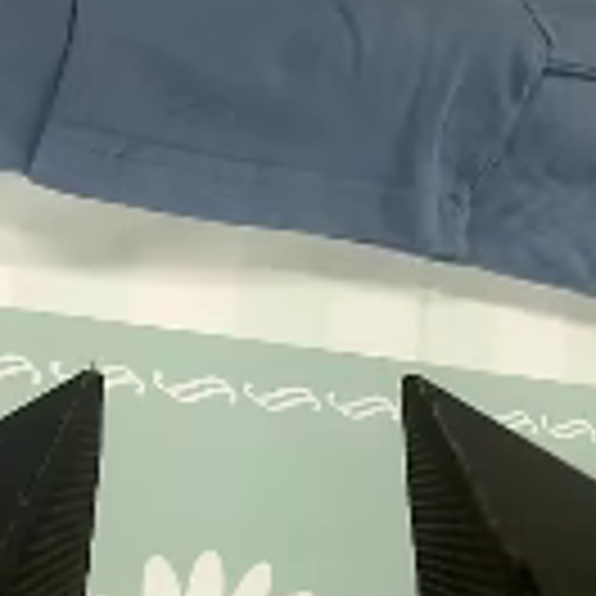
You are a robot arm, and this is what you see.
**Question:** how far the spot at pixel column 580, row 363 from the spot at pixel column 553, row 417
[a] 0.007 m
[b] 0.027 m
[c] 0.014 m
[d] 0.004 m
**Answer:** b

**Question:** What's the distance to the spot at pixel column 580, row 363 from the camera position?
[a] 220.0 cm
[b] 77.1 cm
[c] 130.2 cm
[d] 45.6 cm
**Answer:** d

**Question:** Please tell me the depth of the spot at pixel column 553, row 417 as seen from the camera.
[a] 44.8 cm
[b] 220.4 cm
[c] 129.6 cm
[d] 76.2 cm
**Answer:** a

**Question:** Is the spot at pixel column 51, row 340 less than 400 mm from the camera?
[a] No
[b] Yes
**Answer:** b

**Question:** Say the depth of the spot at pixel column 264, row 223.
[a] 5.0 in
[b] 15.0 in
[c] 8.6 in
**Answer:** b

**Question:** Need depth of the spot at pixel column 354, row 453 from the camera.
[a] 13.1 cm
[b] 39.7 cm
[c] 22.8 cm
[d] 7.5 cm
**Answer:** b

